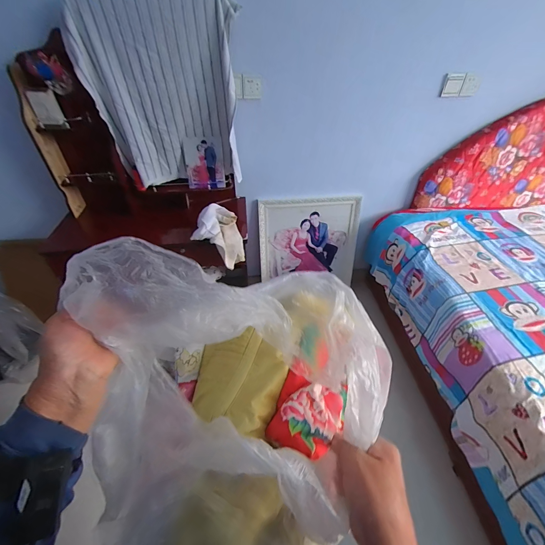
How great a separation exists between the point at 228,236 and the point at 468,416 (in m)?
1.129

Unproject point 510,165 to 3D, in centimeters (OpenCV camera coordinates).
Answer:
(120.9, -54.6, 147.4)

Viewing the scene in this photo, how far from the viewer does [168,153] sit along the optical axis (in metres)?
1.380

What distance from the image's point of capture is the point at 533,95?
4.249ft

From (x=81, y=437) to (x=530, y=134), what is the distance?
1969mm

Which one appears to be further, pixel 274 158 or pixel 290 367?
pixel 274 158

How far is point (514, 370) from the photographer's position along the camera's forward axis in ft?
3.003

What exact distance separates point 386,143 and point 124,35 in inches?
49.71

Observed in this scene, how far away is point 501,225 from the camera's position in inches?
59.62

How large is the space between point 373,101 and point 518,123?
0.668 m

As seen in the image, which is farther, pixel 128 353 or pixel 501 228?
pixel 501 228

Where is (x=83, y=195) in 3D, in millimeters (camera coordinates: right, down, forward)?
(-938, -381, 1443)

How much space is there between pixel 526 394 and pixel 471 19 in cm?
144.1

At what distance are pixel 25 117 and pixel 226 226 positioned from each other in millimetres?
1012

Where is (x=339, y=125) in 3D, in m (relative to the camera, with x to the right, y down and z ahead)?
(0.351, -0.767, 1.517)

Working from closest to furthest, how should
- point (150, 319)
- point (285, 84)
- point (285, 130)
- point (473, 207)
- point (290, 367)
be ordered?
point (150, 319) → point (290, 367) → point (285, 84) → point (285, 130) → point (473, 207)

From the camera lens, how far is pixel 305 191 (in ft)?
5.520

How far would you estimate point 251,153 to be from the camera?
4.739ft

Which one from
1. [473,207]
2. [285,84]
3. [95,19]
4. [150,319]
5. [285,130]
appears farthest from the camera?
[473,207]

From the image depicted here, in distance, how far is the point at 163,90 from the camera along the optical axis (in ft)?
3.993

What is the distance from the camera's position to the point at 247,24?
3.601 ft

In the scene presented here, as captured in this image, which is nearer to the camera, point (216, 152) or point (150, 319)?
point (150, 319)

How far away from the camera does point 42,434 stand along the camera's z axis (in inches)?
11.09
